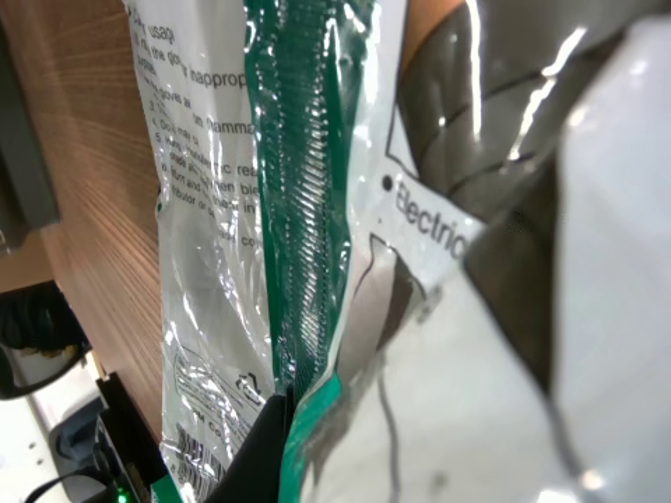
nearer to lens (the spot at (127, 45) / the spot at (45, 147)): spot at (127, 45)
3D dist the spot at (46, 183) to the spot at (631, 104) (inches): 17
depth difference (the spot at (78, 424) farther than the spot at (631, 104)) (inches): 82
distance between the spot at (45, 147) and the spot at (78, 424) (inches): 90
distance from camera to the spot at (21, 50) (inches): 11
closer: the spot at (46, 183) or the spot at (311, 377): spot at (311, 377)
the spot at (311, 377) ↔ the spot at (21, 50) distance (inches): 12
